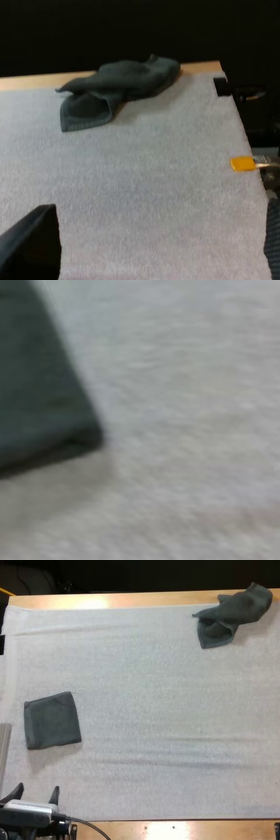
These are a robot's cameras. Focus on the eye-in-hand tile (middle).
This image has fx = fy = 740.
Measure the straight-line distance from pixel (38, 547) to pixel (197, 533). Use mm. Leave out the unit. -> 78
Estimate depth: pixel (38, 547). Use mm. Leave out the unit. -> 365
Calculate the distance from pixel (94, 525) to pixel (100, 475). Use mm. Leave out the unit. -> 28
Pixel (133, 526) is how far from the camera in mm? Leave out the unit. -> 371
